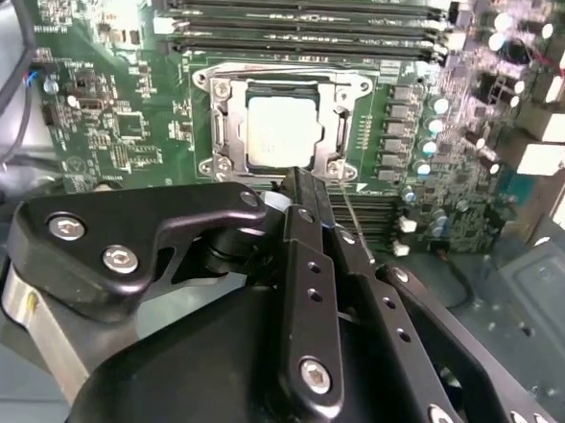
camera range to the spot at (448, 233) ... 27.8 cm
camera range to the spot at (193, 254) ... 10.7 cm
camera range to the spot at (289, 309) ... 7.5 cm
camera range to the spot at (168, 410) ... 5.4 cm
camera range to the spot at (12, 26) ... 21.1 cm
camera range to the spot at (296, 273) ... 8.6 cm
